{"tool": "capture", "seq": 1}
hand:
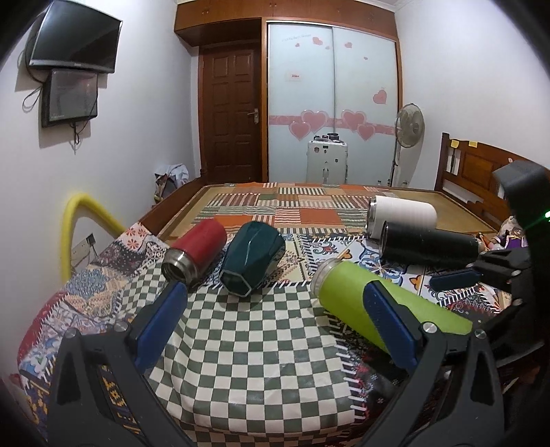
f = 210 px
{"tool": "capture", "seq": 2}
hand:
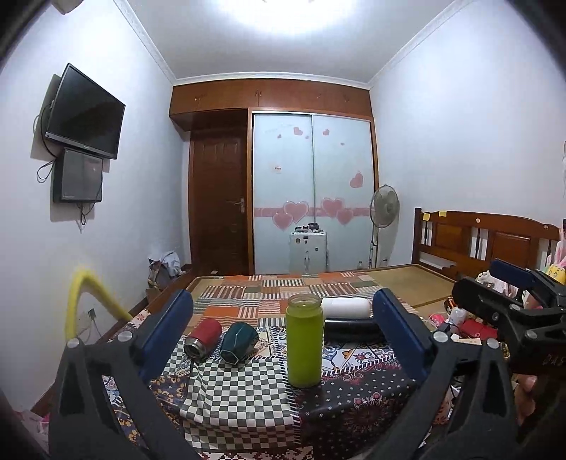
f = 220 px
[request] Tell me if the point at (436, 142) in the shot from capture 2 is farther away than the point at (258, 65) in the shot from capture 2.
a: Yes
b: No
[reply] b
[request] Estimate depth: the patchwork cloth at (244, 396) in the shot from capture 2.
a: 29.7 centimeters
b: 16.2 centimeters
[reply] a
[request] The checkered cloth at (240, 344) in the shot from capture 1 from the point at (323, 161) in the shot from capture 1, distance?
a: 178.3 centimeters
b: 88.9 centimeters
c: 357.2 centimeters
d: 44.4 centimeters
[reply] a
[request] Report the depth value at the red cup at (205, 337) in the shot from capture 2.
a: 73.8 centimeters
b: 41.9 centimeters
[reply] b
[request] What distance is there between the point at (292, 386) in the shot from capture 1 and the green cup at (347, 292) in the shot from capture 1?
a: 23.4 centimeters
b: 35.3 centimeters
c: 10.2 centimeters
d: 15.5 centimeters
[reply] c
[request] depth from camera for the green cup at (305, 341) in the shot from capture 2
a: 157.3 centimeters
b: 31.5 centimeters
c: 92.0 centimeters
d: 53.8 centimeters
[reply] b
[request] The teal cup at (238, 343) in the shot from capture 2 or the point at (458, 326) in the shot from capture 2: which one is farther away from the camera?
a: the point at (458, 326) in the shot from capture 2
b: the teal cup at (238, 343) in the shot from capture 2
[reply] a
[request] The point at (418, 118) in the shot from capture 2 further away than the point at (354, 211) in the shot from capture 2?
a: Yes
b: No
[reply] b
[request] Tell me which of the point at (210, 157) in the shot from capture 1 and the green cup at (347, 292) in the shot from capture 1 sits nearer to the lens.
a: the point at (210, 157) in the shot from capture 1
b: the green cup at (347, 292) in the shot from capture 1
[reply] b
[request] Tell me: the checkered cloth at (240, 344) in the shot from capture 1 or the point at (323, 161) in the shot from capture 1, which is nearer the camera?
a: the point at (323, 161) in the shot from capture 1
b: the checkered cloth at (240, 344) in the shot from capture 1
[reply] b
